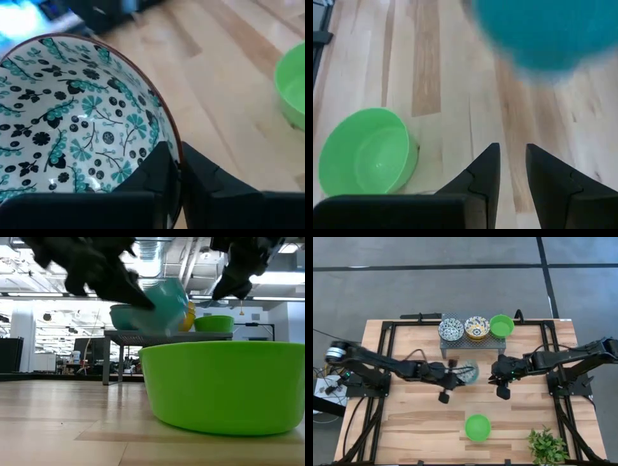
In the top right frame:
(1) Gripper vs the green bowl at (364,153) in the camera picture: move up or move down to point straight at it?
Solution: Pointing the TCP at the green bowl at (364,153) means moving it in the image down.
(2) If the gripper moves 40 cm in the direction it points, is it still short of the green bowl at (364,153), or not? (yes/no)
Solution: no
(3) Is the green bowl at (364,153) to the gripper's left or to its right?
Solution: Relative to the gripper, the green bowl at (364,153) is on the left.
